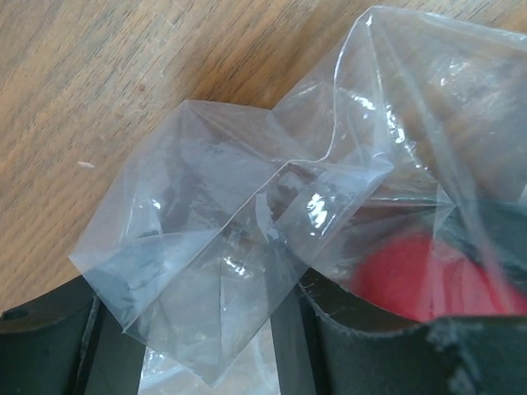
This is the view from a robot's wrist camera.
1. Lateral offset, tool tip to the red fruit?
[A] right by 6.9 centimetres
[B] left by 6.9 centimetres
[A] right by 6.9 centimetres
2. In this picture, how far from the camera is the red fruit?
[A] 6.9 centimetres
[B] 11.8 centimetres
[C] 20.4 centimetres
[B] 11.8 centimetres
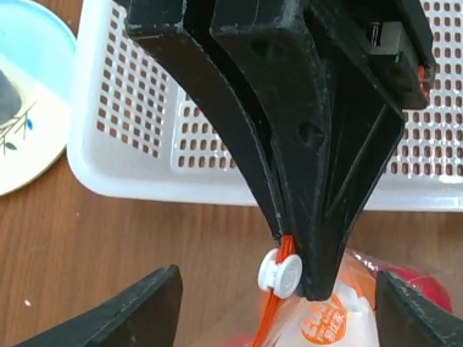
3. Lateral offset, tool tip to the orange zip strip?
right by 0.3 centimetres
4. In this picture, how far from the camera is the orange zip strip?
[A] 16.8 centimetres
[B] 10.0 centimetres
[A] 16.8 centimetres
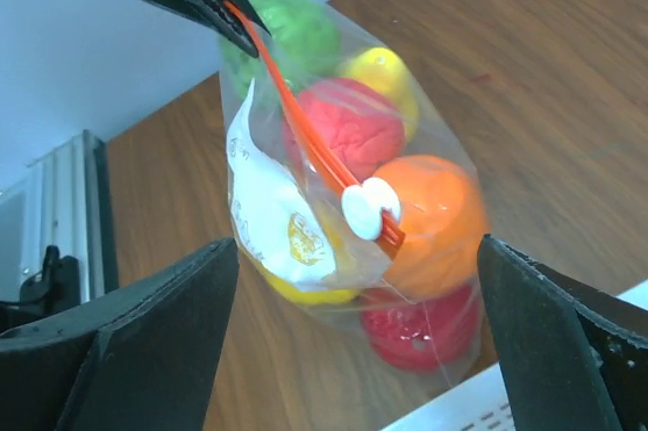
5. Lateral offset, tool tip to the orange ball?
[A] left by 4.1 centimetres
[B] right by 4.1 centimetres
[B] right by 4.1 centimetres
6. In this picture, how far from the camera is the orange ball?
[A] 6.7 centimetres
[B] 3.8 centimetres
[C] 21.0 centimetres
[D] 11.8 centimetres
[C] 21.0 centimetres
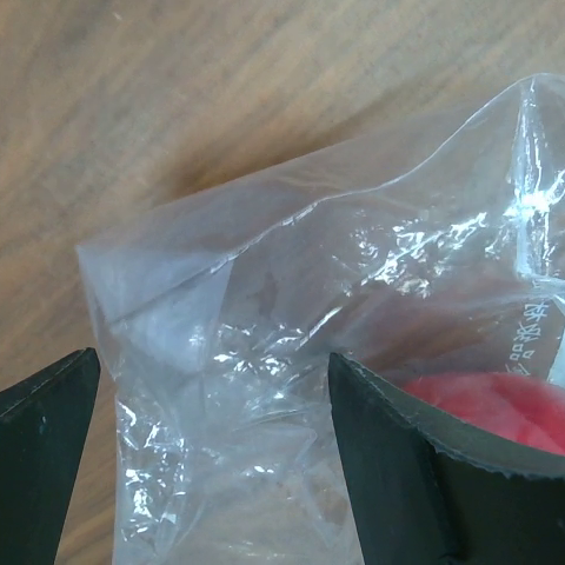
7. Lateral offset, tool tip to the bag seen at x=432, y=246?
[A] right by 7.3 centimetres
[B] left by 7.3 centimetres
[A] right by 7.3 centimetres
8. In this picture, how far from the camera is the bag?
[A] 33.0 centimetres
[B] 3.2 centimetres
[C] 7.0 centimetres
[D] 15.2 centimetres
[D] 15.2 centimetres
